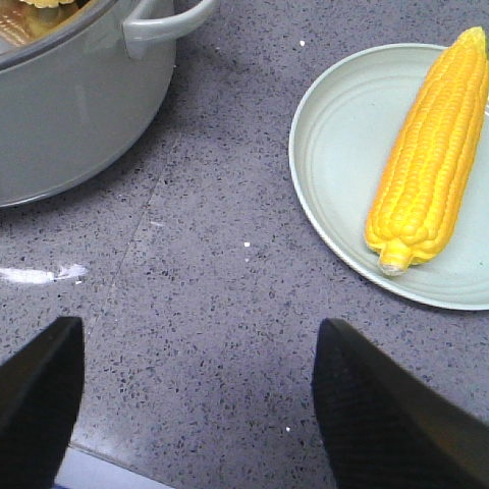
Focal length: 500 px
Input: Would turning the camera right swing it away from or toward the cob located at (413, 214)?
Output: Toward
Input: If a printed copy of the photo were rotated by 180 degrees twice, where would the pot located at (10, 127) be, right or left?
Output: Left
